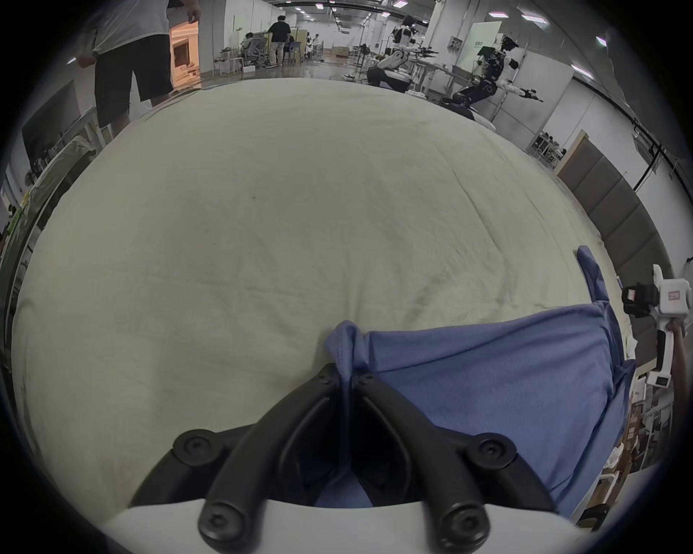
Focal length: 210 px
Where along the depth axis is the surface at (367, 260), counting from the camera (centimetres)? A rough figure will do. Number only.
13

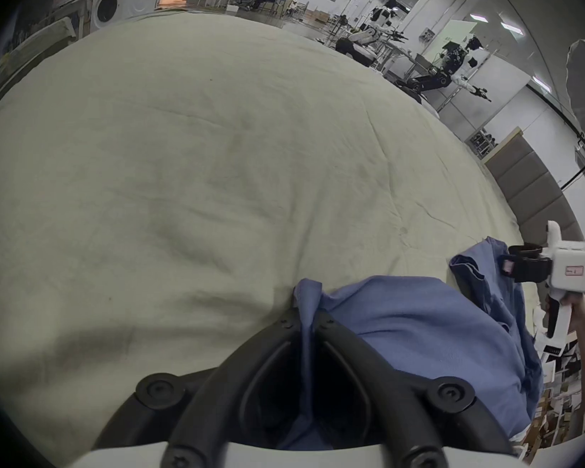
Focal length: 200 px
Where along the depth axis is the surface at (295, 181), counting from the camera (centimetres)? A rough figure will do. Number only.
14

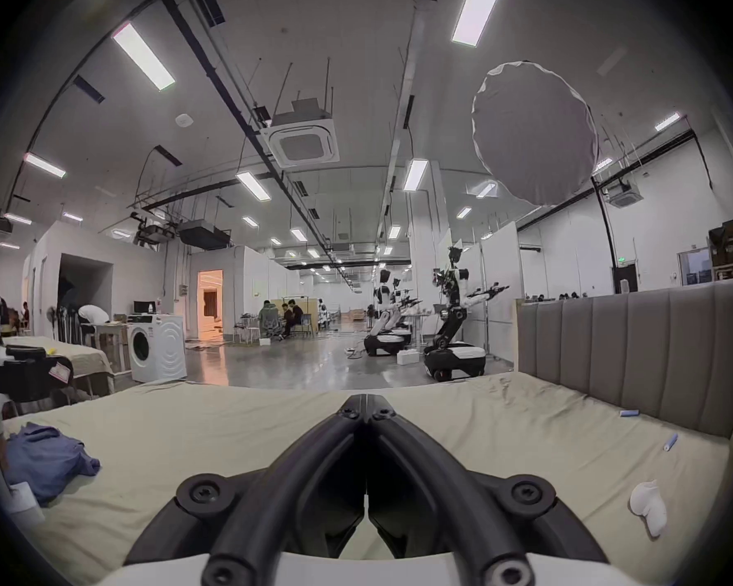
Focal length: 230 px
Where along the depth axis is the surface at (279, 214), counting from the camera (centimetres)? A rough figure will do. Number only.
748

